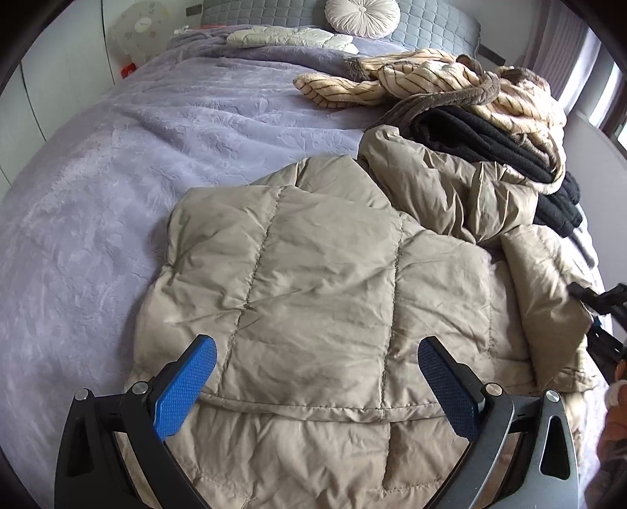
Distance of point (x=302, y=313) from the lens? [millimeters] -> 160
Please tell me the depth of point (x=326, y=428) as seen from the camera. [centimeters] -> 13.2
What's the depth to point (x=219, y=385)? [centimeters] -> 13.6
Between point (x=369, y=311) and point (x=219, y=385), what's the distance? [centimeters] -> 11.2
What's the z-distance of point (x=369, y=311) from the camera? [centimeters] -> 15.8
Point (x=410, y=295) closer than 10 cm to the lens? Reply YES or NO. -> NO
